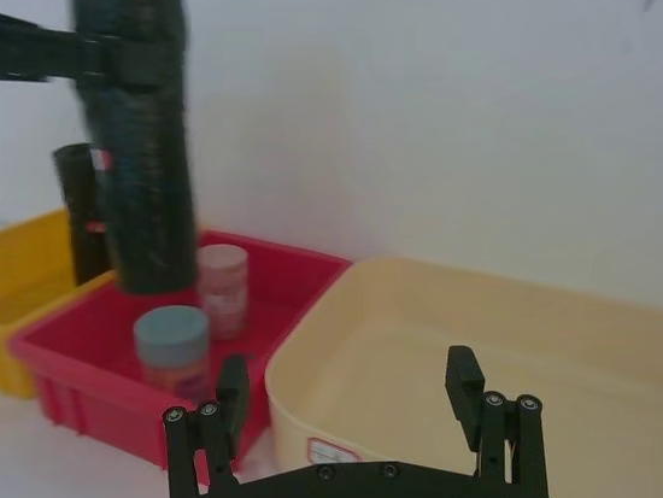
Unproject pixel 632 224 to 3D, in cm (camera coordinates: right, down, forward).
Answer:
(24.6, -2.0, 38.7)

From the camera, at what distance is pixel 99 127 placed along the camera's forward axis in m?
0.22

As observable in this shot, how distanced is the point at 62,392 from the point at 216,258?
16.3 centimetres

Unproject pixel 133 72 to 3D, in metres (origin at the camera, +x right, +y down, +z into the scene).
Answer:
(-0.088, -0.079, 0.212)

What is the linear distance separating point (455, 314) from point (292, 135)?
9.33 inches

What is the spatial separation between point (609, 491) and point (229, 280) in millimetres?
332

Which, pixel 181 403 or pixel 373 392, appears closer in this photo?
pixel 181 403

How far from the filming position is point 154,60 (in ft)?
0.71

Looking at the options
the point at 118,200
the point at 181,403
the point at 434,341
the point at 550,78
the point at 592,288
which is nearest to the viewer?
the point at 118,200

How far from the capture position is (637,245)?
1.284 ft

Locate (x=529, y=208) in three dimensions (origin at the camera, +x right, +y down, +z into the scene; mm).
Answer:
(173, -36, 413)

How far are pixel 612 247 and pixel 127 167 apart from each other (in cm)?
37.9

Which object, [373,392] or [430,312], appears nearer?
[373,392]

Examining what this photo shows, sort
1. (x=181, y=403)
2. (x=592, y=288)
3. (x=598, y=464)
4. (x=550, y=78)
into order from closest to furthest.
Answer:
(x=181, y=403) < (x=598, y=464) < (x=550, y=78) < (x=592, y=288)

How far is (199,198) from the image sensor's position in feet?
1.76

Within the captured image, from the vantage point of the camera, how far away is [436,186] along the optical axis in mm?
437

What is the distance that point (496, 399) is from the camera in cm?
14.8

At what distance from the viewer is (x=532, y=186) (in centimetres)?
40.7

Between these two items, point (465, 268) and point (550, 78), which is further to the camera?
point (465, 268)

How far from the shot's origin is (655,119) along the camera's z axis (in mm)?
358

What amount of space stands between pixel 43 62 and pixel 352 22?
0.28 metres

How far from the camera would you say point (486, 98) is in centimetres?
39.6

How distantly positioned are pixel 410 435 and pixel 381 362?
0.278 feet
